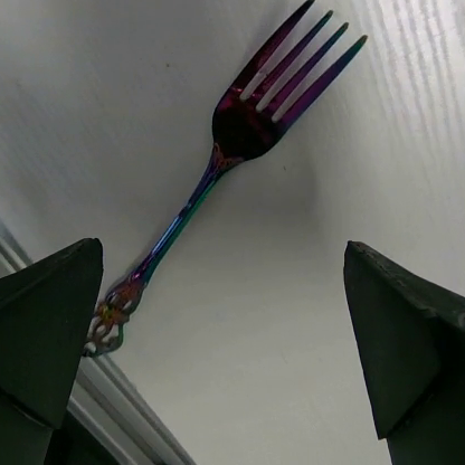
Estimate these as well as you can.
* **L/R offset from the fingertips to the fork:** 9mm right
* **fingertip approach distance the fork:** 43mm
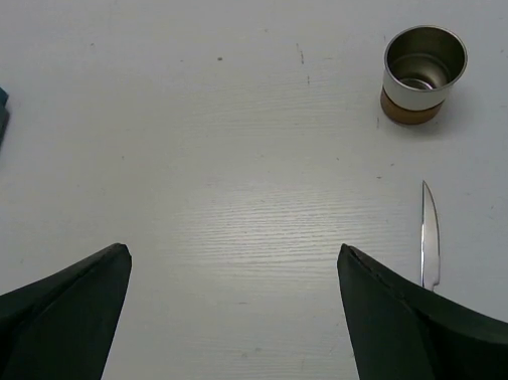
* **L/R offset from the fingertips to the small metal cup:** 194mm right
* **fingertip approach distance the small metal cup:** 314mm
